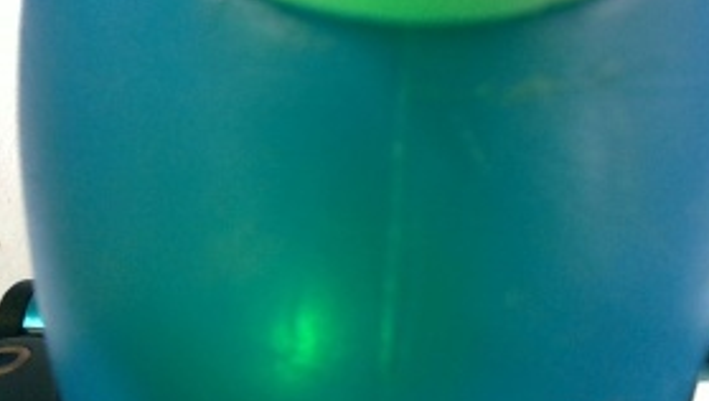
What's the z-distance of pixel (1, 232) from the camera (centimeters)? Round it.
19cm, roughly.
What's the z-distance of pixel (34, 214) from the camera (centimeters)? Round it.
18cm, roughly.
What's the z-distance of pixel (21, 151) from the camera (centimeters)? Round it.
20cm, roughly.
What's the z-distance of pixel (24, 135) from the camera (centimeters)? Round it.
20cm, roughly.
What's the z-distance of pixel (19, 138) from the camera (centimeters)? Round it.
20cm, roughly.
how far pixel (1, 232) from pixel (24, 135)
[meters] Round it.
About 0.04m apart.
